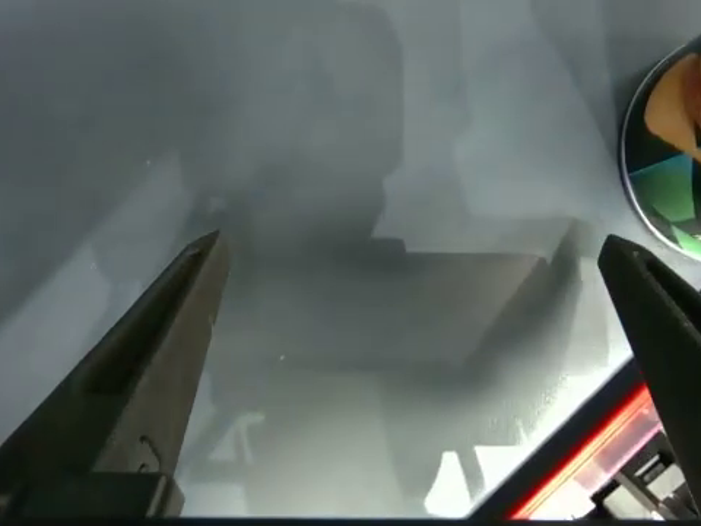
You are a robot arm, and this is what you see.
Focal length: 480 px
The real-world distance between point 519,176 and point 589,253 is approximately 1.2 inches.
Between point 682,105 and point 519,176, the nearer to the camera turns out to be point 682,105.
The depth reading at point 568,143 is 5.6 inches.
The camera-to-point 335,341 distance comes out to 5.8 inches.
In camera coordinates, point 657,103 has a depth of 4.9 inches.
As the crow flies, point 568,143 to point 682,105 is 1.3 inches.
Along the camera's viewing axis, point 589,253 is 5.5 inches out.
